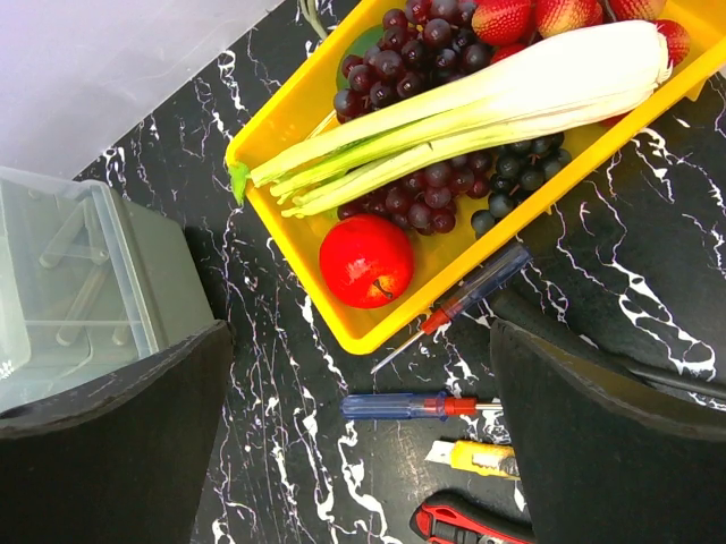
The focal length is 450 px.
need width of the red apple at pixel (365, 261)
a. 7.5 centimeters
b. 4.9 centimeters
a. 7.5 centimeters
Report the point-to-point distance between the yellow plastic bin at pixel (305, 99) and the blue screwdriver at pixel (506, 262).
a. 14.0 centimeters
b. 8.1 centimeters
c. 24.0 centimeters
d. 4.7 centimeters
c. 24.0 centimeters
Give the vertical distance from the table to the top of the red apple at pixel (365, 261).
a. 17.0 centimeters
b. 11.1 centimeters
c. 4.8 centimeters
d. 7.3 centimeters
d. 7.3 centimeters
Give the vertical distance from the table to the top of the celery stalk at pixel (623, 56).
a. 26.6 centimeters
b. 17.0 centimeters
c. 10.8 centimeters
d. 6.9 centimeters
c. 10.8 centimeters
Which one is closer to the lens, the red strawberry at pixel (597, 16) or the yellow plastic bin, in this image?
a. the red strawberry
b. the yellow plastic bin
a. the red strawberry
